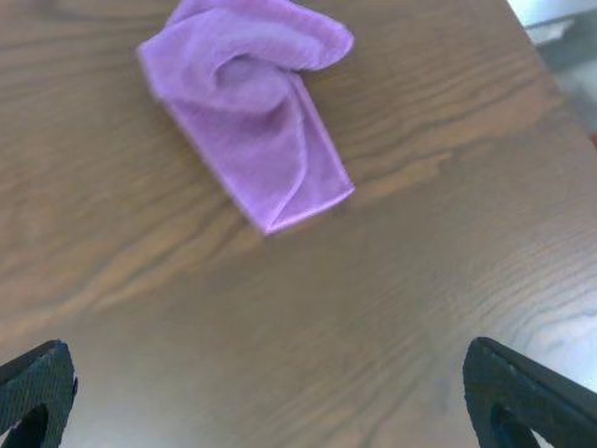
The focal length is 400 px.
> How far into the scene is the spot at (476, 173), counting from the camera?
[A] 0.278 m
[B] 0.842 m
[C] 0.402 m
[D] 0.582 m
[C]
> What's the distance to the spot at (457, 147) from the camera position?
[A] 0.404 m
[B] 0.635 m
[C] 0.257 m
[A]
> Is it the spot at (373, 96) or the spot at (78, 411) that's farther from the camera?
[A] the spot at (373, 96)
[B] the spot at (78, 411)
[A]
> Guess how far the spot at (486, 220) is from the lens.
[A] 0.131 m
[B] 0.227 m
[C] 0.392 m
[C]
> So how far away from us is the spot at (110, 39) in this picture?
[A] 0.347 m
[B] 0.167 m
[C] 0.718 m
[A]
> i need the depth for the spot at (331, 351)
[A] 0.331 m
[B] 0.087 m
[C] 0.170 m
[A]
